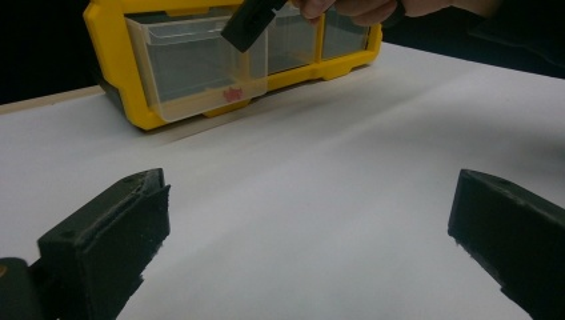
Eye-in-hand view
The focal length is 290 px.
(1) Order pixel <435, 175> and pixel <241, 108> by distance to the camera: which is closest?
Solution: pixel <435, 175>
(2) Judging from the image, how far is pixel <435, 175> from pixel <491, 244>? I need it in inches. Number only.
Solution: 7
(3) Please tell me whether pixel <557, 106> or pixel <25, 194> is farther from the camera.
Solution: pixel <557, 106>
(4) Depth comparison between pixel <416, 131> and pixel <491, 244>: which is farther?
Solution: pixel <416, 131>
